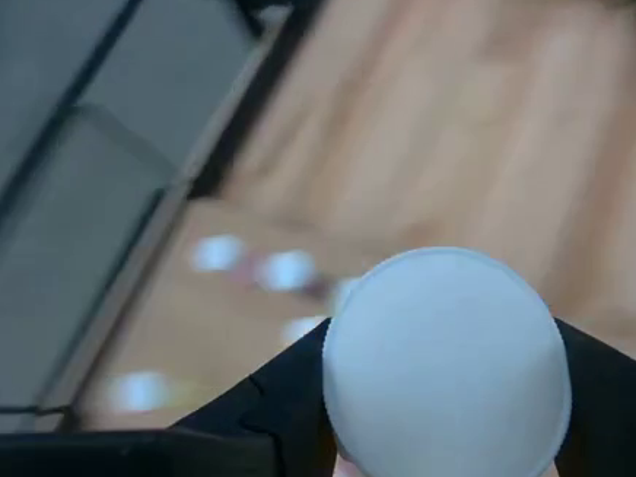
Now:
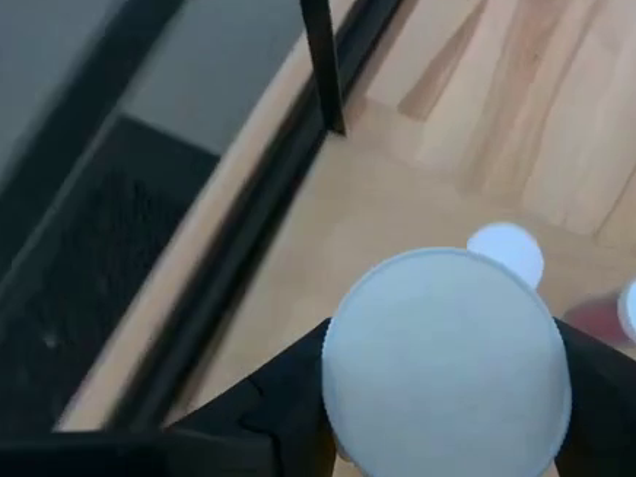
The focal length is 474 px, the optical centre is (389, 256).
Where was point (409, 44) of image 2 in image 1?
[264, 135]
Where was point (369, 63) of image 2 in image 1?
[241, 149]
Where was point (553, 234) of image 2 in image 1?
[302, 241]
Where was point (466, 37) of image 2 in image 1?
[298, 125]
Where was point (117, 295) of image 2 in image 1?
hidden
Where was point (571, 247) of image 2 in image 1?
[311, 248]
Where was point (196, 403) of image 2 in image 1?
[118, 339]
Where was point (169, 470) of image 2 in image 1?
on the gripper
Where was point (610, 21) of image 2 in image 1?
[390, 103]
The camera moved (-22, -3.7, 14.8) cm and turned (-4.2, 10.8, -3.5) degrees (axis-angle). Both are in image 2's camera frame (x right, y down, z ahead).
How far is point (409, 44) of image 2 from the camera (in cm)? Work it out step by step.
In image 1: (264, 135)
Lens distortion: small
Without the rotation = (264, 135) rotated by (4.2, -10.8, 3.5) degrees = (168, 76)
Shift in x = 168 - 409 = -241 px
Pixels from centre = 168 - 389 = -221 px
Depth = (focal length * move right - pixels from centre * move ahead) / shift = (474 * (-22) - (-221) * 14.8) / (-241) = (-10428 - (-3270.8)) / (-241) = -7157.2 / (-241) = 29.7 cm
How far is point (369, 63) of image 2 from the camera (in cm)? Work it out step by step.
In image 1: (241, 149)
Lens distortion: small
Without the rotation = (241, 149) rotated by (4.2, -10.8, 3.5) degrees = (140, 88)
Shift in x = 140 - 369 = -229 px
Pixels from centre = 140 - 389 = -249 px
Depth = (focal length * move right - pixels from centre * move ahead) / shift = (474 * (-22) - (-249) * 14.8) / (-229) = (-10428 - (-3685.2)) / (-229) = -6742.8 / (-229) = 29.4 cm
